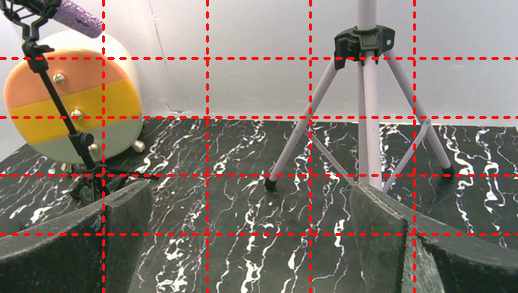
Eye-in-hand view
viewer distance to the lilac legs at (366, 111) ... 36.3 cm
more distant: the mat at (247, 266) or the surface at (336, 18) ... The surface at (336, 18)
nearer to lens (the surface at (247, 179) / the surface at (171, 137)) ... The surface at (247, 179)
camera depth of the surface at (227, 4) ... 72.1 cm
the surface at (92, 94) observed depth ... 67.6 cm
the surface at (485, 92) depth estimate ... 65.3 cm
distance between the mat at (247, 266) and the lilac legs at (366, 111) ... 27.7 cm
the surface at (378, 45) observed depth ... 34.9 cm
